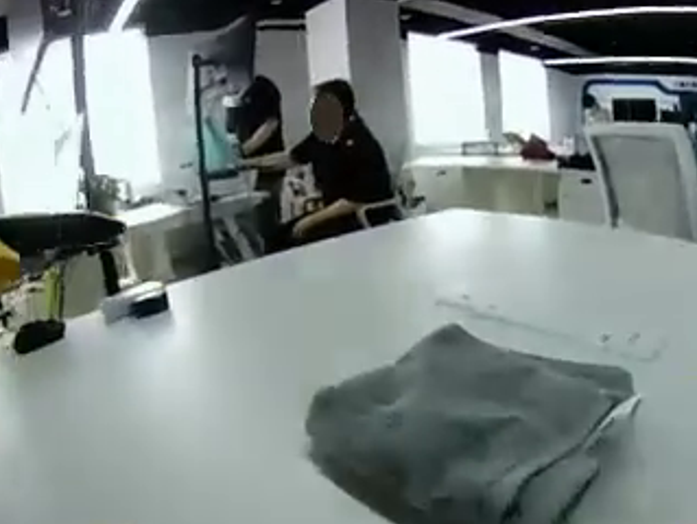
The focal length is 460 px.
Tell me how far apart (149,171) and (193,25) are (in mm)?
1621

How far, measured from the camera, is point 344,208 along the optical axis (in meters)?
2.294

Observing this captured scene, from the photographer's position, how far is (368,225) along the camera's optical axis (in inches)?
90.78

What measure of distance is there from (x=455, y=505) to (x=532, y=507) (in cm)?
4.1

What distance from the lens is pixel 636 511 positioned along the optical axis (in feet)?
0.660

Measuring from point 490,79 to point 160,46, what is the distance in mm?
4188

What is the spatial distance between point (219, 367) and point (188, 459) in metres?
0.156

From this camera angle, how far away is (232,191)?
8.034 feet

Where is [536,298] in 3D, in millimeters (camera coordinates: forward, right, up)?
(556, 239, -42)

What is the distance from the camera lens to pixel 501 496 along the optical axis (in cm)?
19.6

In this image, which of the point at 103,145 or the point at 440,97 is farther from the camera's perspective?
the point at 440,97

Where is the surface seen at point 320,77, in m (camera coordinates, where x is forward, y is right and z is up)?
(4.557, -0.324, 1.935)

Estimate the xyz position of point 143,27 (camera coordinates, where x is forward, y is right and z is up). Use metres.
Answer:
(3.963, -2.120, 2.462)

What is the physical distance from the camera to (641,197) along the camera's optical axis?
3.558ft

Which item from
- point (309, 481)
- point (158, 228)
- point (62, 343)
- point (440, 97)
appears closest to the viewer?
point (309, 481)

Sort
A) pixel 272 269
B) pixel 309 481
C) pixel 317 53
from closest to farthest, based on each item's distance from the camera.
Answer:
pixel 309 481 → pixel 272 269 → pixel 317 53

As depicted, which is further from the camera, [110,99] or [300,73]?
[300,73]

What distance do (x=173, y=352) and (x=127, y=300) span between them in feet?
0.713

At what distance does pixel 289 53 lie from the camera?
468.4 cm

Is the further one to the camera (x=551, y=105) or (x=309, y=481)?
(x=551, y=105)

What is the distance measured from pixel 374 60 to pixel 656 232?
12.710 feet

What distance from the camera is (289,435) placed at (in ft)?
1.089

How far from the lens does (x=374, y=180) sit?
7.759 ft
